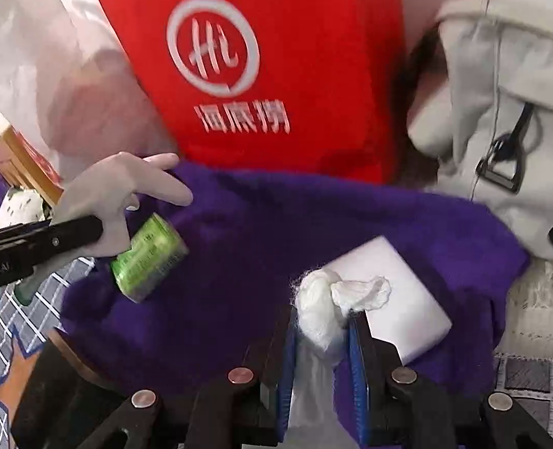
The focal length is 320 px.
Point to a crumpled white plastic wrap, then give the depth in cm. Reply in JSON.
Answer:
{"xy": [321, 322], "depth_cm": 10.4}

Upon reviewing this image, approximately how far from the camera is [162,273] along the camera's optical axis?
0.27 m

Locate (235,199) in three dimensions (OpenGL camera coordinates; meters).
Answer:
(-0.040, 0.024, -0.305)

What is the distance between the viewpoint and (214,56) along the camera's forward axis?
0.21 meters

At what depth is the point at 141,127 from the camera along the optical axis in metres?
0.33

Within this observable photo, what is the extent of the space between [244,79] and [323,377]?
0.20 meters

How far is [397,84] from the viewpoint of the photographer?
0.22 m

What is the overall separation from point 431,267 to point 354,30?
0.16 m

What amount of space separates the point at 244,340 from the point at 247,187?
5.47 inches

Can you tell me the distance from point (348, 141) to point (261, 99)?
73 millimetres

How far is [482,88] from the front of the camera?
154 mm

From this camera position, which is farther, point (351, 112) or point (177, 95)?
point (177, 95)

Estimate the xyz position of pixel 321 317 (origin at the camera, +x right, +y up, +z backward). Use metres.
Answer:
(0.015, -0.032, -0.104)

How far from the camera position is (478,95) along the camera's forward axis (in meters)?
0.16

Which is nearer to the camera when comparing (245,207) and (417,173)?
(417,173)

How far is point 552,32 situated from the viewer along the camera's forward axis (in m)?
0.10

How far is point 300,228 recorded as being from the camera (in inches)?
10.53

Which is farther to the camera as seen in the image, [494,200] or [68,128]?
[68,128]
